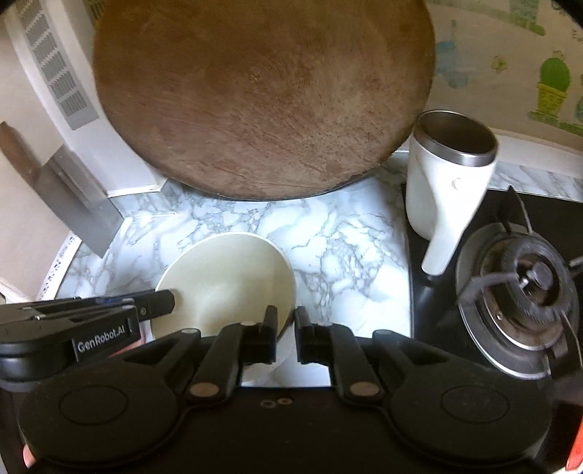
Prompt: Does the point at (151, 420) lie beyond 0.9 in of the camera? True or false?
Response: True

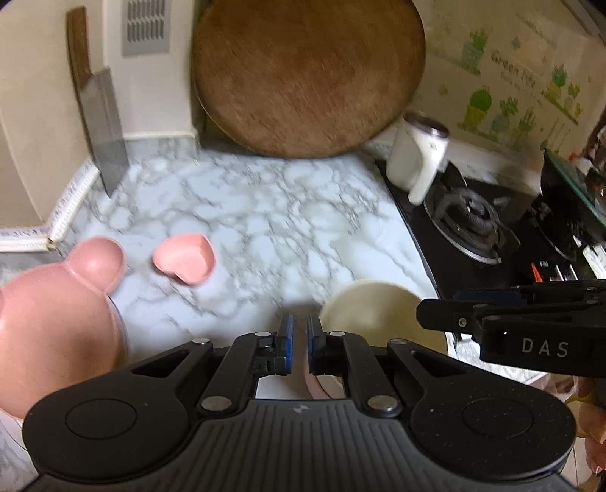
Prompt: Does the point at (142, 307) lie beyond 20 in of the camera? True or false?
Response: False

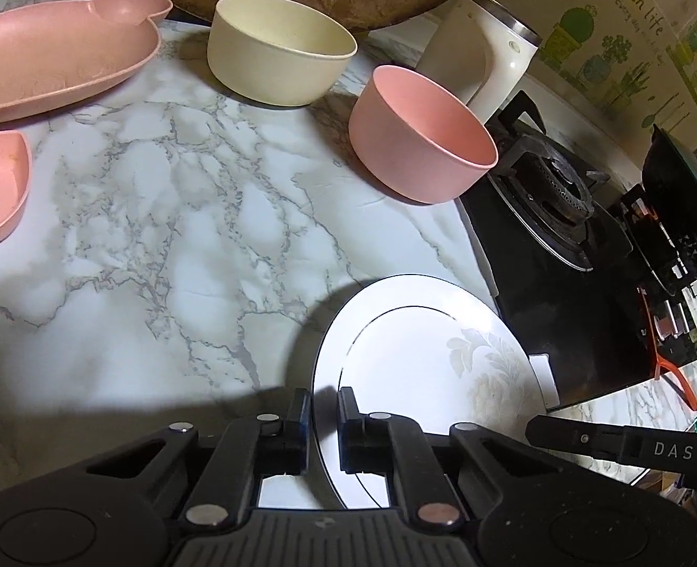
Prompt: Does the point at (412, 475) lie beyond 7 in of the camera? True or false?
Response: False

